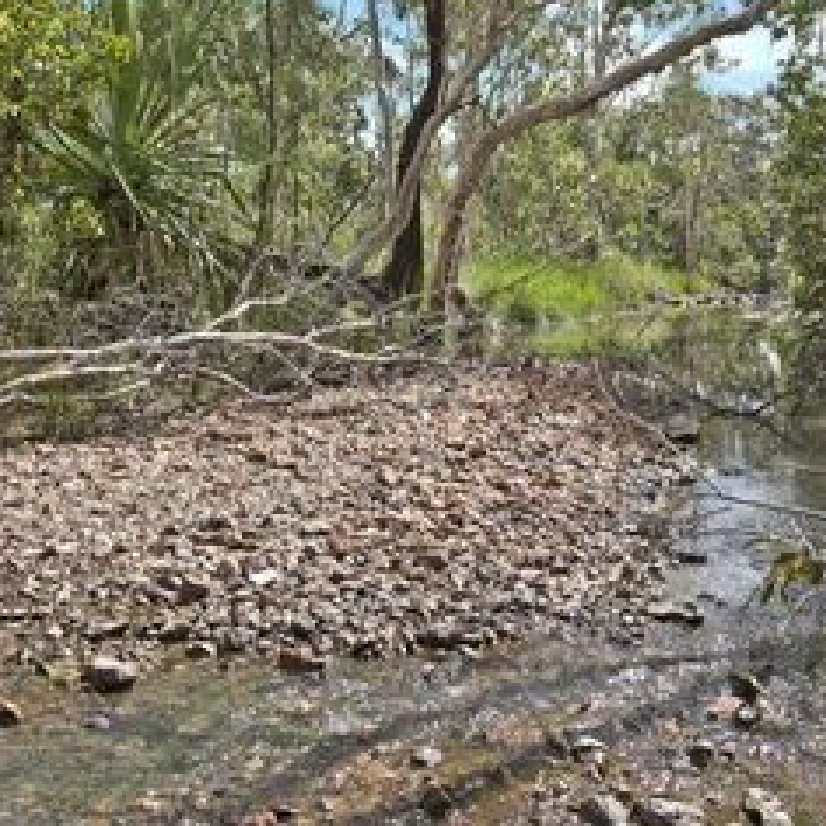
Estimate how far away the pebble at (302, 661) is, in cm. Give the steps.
Edges: (277, 660), (327, 663)
Actual size ≈ 17.8 cm
Size in pixels = √((327 - 277)² + (663 - 660)²) = 50 px
Focal length ≈ 1440 px
Depth = focal length × actual size / size in pixels = 1440 × 17.8 / 50 = 512.6 cm
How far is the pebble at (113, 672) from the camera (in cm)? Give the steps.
Edges: (80, 671), (139, 678)
Actual size ≈ 20.2 cm
Size in pixels = √((139 - 80)² + (678 - 671)²) = 59 px
Depth = focal length × actual size / size in pixels = 1440 × 20.2 / 59 = 493.0 cm
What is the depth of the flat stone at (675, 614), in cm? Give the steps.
Edges: (646, 610), (704, 617)
Actual size ≈ 24.2 cm
Size in pixels = √((704 - 646)² + (617 - 610)²) = 58 px
Depth = focal length × actual size / size in pixels = 1440 × 24.2 / 58 = 600.8 cm
